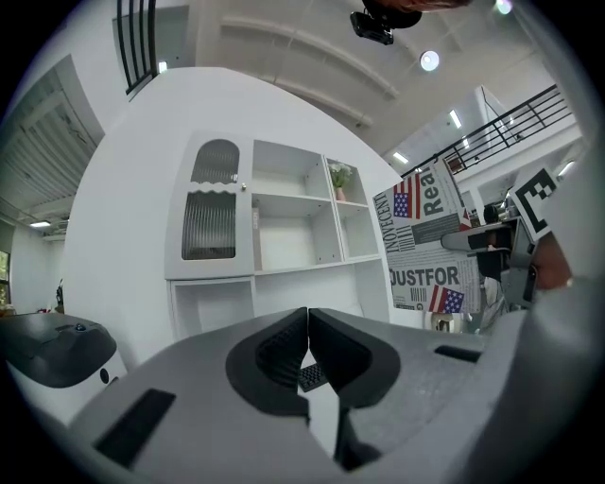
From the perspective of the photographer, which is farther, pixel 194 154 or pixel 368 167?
pixel 368 167

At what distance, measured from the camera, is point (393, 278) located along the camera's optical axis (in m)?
0.265

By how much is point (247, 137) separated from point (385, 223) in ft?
2.276

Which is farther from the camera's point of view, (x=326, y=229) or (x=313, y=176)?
(x=313, y=176)

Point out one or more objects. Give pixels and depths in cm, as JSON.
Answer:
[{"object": "book", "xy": [426, 250], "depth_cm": 20.4}, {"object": "shelf", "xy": [283, 227], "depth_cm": 80.7}, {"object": "plant", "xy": [339, 178], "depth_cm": 79.7}]

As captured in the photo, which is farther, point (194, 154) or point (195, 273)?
point (194, 154)

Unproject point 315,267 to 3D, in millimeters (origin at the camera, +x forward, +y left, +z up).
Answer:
(577, -44, -109)

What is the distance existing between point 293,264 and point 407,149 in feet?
17.943

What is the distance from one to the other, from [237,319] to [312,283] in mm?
442

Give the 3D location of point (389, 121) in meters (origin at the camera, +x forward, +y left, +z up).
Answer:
(3.280, -2.668, 3.731)

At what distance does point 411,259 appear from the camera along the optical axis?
23.0 cm

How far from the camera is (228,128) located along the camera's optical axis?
0.775 meters

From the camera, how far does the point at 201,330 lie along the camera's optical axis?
0.513 meters

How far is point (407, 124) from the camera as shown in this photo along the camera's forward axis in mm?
2895

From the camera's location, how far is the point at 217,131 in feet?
1.656

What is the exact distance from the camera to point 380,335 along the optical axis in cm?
6.3

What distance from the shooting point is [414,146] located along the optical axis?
11.227 feet

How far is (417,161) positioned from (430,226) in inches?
246.91
